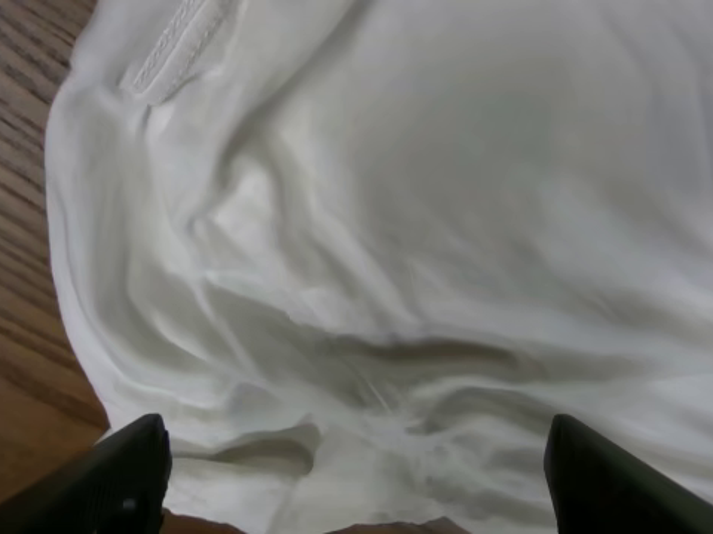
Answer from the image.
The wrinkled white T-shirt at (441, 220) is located 0.077 m from the end effector's fingertips.
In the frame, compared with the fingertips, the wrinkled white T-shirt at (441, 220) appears higher.
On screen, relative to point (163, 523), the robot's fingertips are higher.
